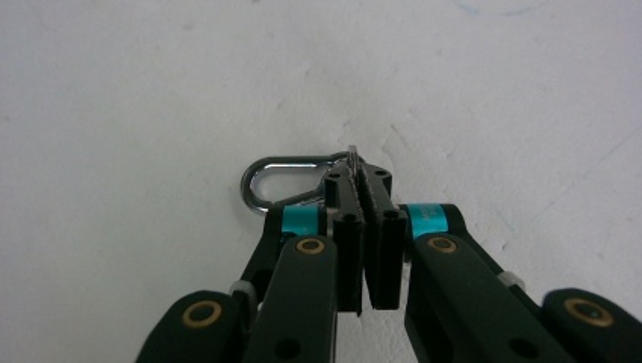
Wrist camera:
silver metal carabiner in view	Yes.
depth at the point at (554,242) (centimeters)	13.3
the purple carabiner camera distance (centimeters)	Not found.
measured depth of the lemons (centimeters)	Lemons not found.
